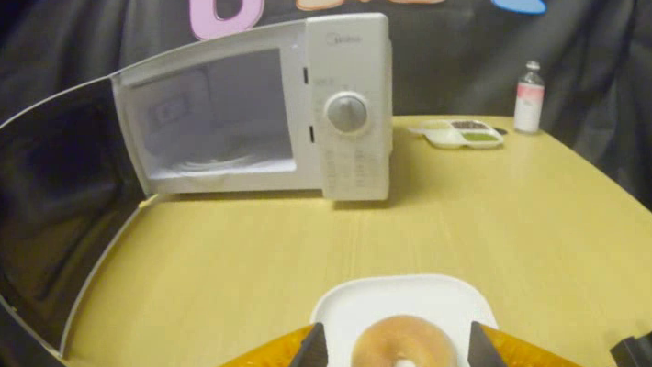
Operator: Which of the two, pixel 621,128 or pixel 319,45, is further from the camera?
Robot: pixel 621,128
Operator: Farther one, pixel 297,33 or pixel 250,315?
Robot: pixel 297,33
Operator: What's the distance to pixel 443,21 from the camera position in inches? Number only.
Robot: 24.0
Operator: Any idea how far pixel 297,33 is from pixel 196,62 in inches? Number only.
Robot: 5.9
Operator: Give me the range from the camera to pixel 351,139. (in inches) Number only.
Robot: 13.7
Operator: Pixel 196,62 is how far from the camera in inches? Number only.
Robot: 13.8
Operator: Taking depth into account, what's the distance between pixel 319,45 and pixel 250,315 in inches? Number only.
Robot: 12.7
